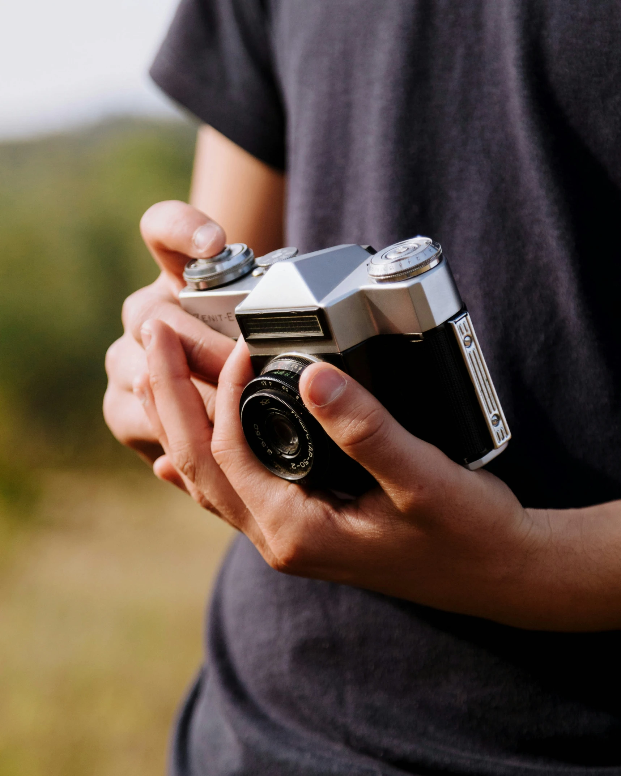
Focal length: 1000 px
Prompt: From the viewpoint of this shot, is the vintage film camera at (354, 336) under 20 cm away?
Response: no

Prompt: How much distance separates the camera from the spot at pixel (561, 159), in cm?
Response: 38.7

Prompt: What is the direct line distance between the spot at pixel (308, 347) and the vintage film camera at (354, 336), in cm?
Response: 1.8

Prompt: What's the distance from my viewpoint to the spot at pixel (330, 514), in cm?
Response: 36.8

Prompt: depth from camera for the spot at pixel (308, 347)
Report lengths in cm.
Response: 37.6

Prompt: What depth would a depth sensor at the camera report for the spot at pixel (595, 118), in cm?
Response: 37.8

